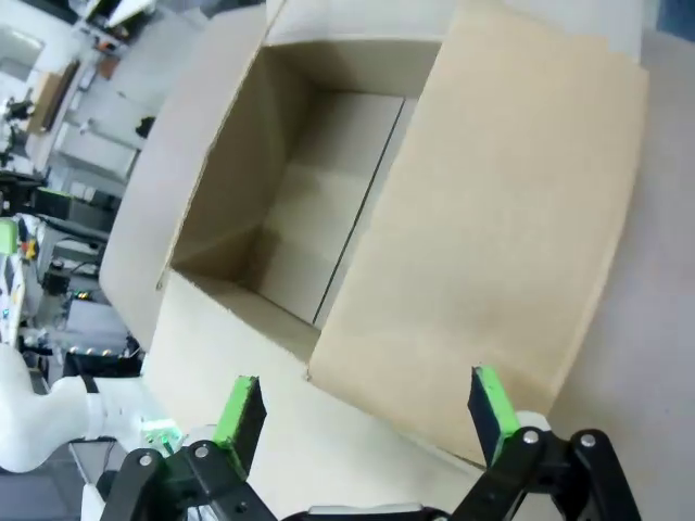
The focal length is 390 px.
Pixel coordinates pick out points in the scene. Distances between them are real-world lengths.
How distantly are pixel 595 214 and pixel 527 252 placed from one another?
43mm

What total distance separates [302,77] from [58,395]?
0.596m

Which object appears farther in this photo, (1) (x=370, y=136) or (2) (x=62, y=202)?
(1) (x=370, y=136)

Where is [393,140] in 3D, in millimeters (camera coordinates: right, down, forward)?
(44, -127, 370)

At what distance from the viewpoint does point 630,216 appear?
0.248 metres

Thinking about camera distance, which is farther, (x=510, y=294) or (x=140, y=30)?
(x=140, y=30)

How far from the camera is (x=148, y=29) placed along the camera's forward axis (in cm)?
288.0

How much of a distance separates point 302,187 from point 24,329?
201.0cm

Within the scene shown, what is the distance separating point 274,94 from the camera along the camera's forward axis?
38.7 centimetres

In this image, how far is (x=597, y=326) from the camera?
251 mm

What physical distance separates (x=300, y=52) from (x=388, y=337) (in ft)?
0.970

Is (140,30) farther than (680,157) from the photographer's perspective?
Yes

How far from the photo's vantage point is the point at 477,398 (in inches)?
5.02

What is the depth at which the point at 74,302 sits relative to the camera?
1.801m

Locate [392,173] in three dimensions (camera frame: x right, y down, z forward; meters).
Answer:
(0.023, -0.050, 0.198)

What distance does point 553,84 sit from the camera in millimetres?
175

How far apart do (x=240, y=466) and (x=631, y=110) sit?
244 millimetres

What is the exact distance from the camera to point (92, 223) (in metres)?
1.767

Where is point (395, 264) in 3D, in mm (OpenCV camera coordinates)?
(23, -3, 195)

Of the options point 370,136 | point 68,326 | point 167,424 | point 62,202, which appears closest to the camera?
point 62,202

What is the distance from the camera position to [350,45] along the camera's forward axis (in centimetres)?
30.1

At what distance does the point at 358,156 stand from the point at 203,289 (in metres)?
0.201

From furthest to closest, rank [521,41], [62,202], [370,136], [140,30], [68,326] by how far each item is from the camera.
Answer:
1. [140,30]
2. [68,326]
3. [370,136]
4. [62,202]
5. [521,41]
